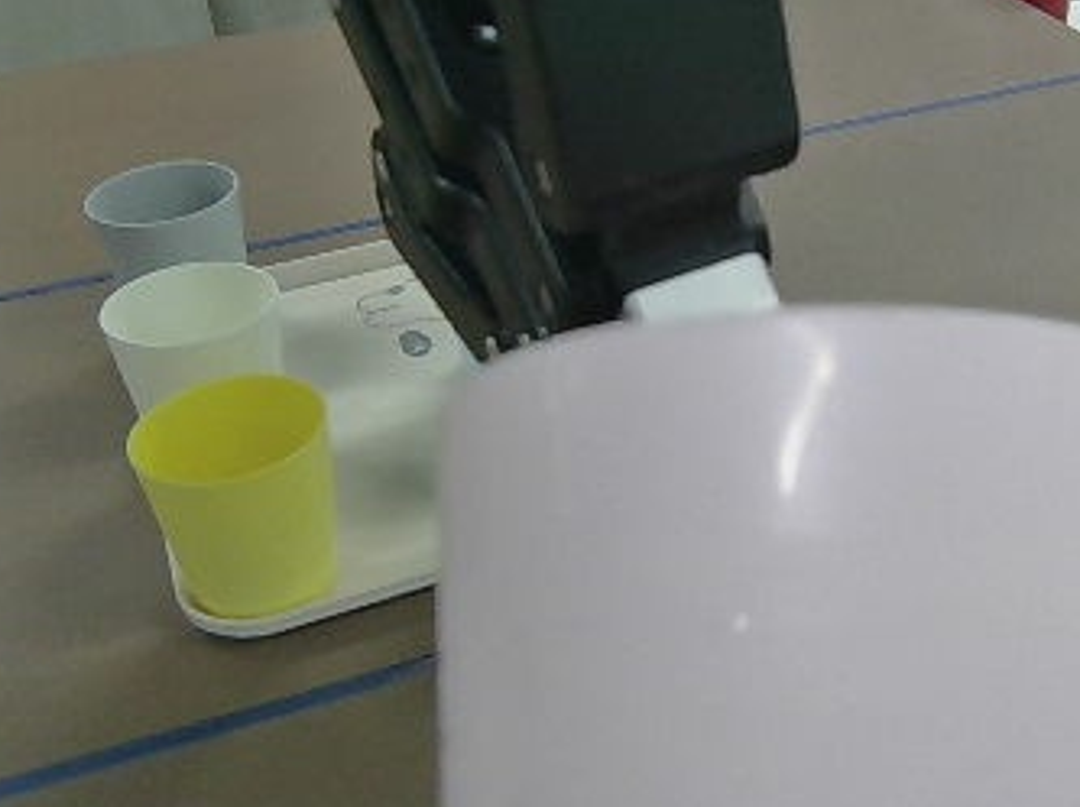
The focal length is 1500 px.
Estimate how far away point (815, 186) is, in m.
0.952
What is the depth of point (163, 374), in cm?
67.1
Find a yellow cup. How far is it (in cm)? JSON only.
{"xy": [231, 458], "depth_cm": 62.5}
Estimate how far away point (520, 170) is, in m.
0.214
